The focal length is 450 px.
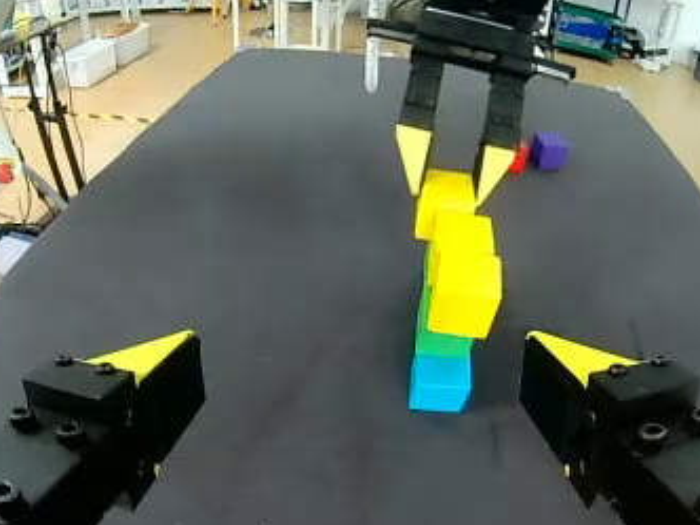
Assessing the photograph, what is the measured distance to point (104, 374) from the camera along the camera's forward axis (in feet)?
0.250

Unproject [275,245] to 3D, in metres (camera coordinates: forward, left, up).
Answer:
(0.346, 0.058, 0.012)

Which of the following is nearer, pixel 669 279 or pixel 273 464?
pixel 273 464

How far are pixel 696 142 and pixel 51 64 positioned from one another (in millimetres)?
3393

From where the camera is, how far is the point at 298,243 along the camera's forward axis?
0.348 metres

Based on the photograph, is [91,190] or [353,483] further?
[91,190]

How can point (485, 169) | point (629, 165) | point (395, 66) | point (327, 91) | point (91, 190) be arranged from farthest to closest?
point (395, 66) > point (327, 91) > point (629, 165) > point (91, 190) > point (485, 169)

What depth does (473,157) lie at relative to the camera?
1.490 ft

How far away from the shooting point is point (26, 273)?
30.1 cm

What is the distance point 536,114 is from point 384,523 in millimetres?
532

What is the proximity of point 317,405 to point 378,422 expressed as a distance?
0.036m

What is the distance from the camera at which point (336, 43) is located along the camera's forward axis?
2949 millimetres

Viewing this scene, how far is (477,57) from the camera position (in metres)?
0.244

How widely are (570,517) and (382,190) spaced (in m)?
0.310

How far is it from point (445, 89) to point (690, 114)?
315.7 centimetres

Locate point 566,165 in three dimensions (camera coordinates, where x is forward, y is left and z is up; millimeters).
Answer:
(449, -242, 102)

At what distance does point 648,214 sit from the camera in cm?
38.4

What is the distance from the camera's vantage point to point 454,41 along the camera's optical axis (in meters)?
0.237

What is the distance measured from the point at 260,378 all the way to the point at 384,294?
0.106 meters

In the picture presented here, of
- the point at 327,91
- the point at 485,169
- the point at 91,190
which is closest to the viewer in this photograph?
the point at 485,169

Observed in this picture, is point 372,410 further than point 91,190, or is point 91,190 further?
point 91,190

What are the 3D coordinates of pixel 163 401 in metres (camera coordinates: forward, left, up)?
(0.091, 0.041, -0.032)

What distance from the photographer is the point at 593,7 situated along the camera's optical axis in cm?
329.7
